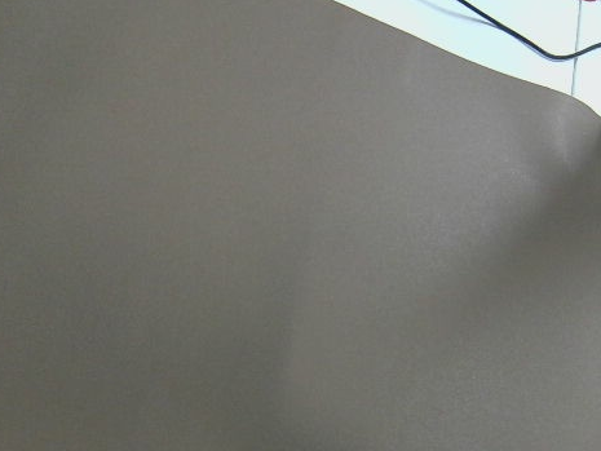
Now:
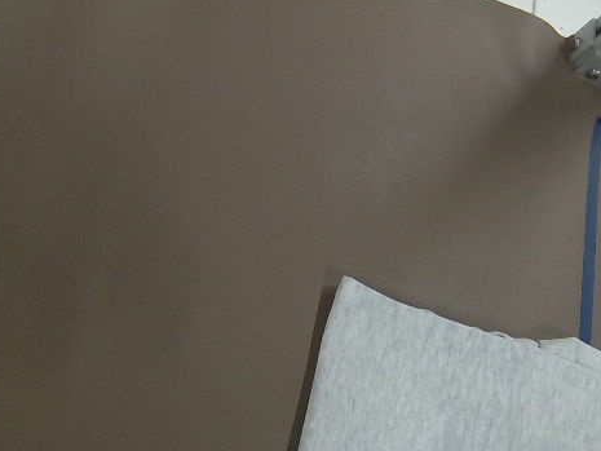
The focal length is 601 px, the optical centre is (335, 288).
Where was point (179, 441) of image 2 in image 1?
out of view
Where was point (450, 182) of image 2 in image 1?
[440, 327]
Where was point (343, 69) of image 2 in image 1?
[289, 173]
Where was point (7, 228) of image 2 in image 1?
out of view
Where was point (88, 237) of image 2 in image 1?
out of view
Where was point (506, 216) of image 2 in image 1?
[524, 374]
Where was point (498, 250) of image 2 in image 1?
[512, 426]
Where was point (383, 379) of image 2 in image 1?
out of view
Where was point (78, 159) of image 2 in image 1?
out of view
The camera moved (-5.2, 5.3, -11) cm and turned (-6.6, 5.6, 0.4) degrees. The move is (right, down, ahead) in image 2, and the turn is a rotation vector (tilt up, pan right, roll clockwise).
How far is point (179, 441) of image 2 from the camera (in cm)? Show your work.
In image 1: out of view, so can't triangulate
Estimated depth ≈ 27.8 cm
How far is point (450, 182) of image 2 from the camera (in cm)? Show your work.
In image 1: (440, 327)
Lens distortion: small
Without the rotation = (440, 327) rotated by (6.6, -5.6, -0.4) degrees = (380, 257)
Disparity in y = 257 − 182 = 75 px
Pixels from centre = 257 − 288 = -31 px
Depth = (focal length × move down − pixels from centre × move ahead) / disparity = (601 × 5.3 − (-31) × (-11)) / 75 = (3185.3 − 341) / 75 = 2844.3 / 75 = 37.9 cm
